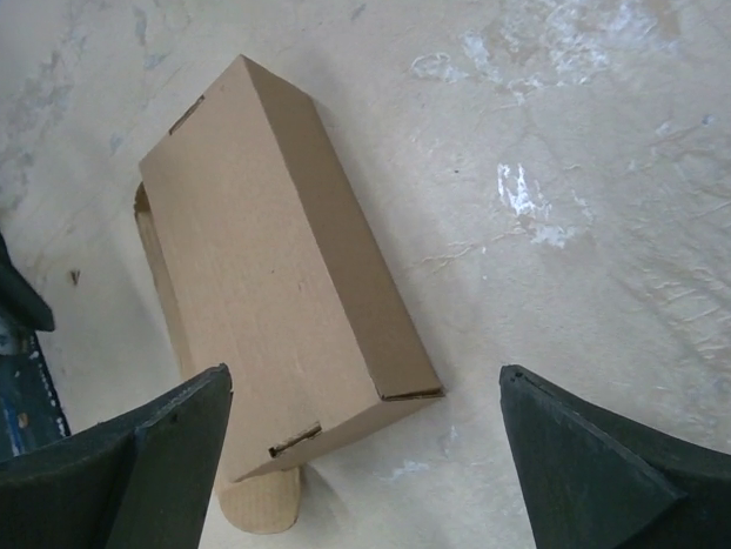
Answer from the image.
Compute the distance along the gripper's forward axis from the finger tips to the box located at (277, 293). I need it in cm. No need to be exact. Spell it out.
Six centimetres
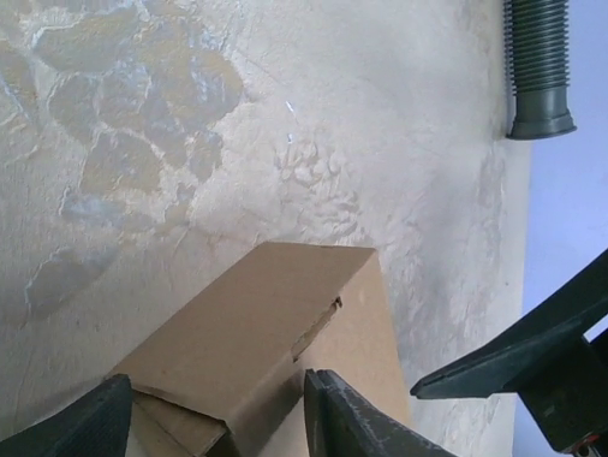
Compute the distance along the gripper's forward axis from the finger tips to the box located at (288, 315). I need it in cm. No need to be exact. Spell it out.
Two centimetres
